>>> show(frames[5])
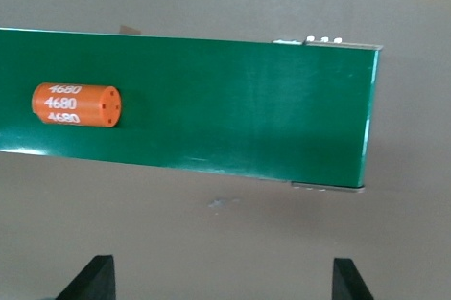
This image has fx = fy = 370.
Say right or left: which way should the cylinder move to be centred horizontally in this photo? right
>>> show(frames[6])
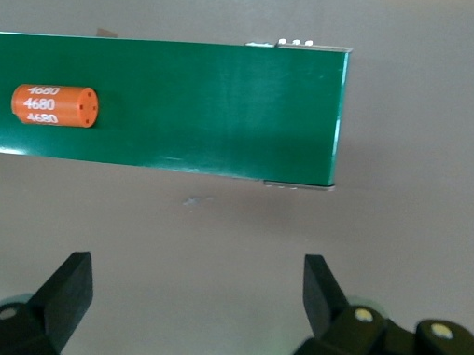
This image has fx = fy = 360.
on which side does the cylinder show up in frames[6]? left
